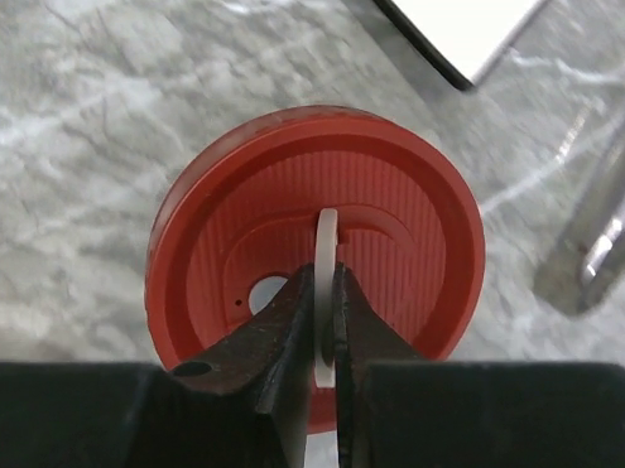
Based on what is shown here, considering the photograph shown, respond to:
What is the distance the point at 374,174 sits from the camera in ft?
0.526

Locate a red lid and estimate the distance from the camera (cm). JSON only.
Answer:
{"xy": [395, 220], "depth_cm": 16.4}

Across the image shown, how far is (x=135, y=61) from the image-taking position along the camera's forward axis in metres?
0.152

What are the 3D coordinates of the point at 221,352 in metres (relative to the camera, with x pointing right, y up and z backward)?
(-0.015, -0.020, -0.084)

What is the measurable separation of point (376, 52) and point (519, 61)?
6.3 centimetres

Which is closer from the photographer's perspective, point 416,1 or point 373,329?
point 373,329

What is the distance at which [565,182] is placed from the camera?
8.60 inches

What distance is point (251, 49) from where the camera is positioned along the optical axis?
16.0 cm

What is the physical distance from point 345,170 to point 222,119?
4.4 centimetres

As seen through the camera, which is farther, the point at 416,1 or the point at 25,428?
the point at 416,1

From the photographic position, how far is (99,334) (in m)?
0.177

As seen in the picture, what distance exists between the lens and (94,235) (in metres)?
0.165

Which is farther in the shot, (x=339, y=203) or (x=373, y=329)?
(x=339, y=203)

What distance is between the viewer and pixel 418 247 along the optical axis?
0.169 meters

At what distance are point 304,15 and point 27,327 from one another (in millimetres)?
138

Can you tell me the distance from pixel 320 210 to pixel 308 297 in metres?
0.049

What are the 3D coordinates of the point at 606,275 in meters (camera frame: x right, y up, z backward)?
(0.152, -0.022, -0.247)

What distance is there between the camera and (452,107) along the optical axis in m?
0.189
